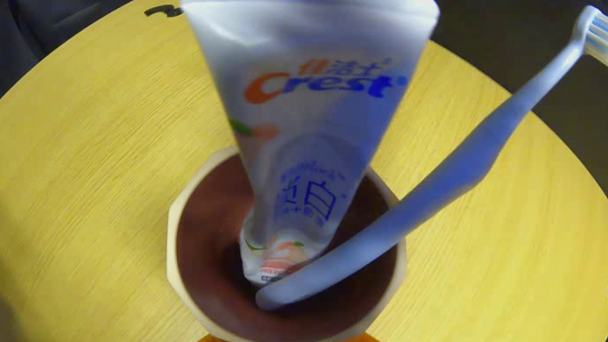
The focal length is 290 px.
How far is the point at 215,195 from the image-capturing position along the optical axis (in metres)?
0.110

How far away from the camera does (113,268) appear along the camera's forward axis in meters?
0.178

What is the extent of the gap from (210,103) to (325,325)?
0.234 metres

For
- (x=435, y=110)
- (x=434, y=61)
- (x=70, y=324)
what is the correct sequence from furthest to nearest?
(x=434, y=61) > (x=435, y=110) > (x=70, y=324)

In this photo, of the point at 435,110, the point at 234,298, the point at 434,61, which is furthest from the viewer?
the point at 434,61

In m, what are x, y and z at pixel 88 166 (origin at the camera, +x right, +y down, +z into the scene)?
(-0.205, -0.010, 0.212)

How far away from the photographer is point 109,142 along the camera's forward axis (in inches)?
8.85

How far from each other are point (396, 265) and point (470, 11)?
1.072ft

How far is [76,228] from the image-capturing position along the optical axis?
18.6cm

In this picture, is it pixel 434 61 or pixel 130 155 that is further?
pixel 434 61

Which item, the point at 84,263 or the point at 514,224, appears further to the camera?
the point at 514,224

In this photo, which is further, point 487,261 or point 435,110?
point 435,110

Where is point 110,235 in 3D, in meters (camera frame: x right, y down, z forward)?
(-0.161, 0.059, 0.190)

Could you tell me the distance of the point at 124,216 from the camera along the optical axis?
0.651 ft

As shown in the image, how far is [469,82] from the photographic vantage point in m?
0.312

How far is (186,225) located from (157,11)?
0.417m

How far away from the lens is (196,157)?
228mm

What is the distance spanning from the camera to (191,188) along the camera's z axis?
0.100 m

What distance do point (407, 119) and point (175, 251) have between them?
254 millimetres

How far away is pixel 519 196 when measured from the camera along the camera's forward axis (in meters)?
0.249

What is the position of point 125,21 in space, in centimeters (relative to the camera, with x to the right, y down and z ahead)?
(-26.6, -27.1, 31.2)

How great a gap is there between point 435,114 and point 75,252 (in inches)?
15.25

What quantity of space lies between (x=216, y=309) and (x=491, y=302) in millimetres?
256
